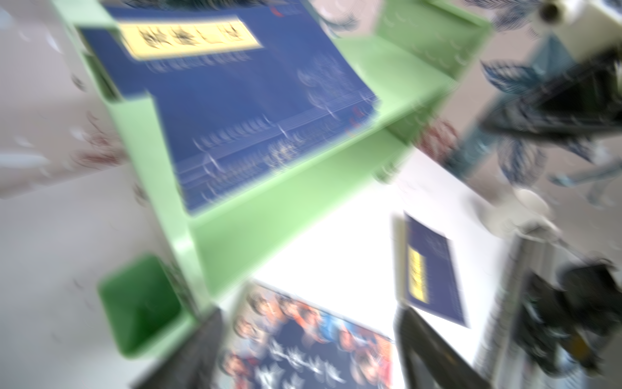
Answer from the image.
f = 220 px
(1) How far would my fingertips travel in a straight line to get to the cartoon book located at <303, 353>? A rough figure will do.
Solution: about 27 centimetres
